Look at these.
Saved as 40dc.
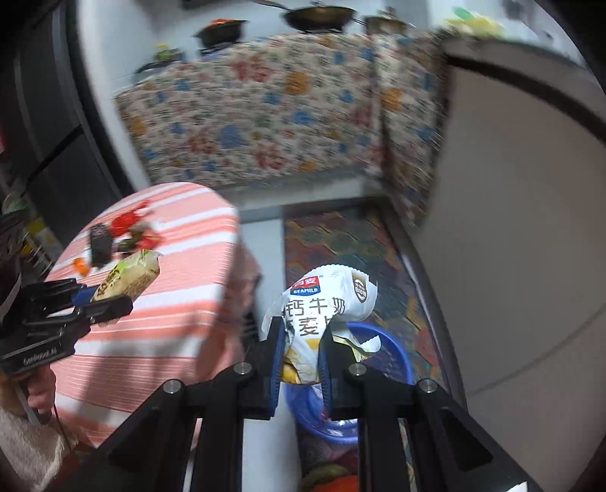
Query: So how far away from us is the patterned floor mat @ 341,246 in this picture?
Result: 37.3 inches
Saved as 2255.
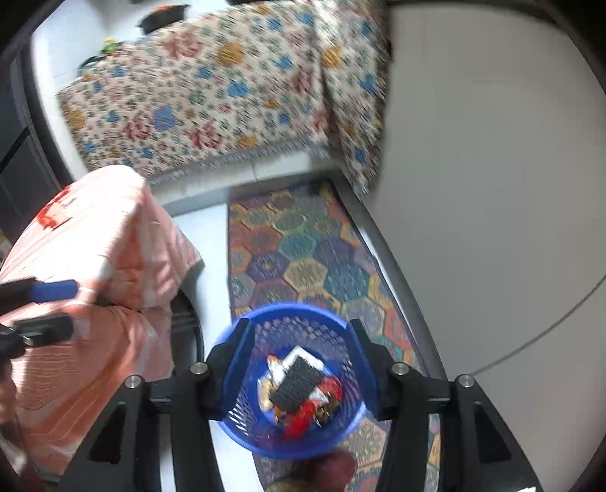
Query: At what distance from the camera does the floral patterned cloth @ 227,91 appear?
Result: 22.3 inches
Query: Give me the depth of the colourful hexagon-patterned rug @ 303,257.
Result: 29.7 inches
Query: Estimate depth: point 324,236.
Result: 31.8 inches
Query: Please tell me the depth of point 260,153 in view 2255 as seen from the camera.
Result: 30.9 inches
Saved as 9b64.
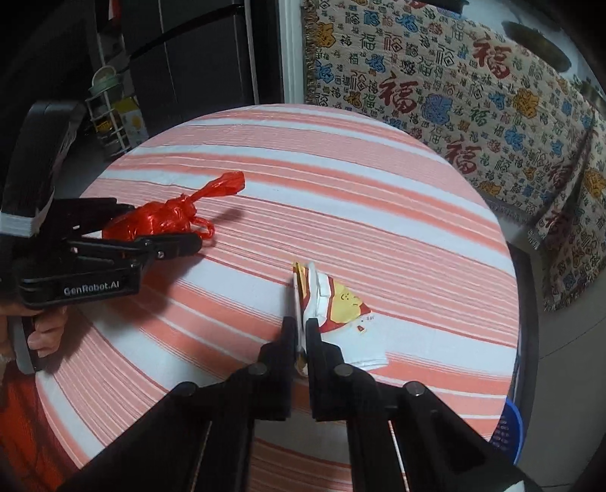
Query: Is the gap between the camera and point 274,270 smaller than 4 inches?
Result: no
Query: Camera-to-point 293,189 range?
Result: 9.4 inches
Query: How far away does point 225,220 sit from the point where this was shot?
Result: 8.3 inches
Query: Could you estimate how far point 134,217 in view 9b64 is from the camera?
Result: 5.5 inches
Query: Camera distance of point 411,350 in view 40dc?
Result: 24.9 inches
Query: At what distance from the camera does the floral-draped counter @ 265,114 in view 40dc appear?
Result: 26.3 inches
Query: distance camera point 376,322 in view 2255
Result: 23.5 inches
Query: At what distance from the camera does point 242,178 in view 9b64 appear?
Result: 6.8 inches
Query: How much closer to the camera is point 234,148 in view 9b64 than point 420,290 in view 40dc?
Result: 18.0 inches
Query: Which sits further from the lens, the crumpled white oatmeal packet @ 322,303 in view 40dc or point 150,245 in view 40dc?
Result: point 150,245 in view 40dc
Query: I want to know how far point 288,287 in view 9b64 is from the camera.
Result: 6.8 inches
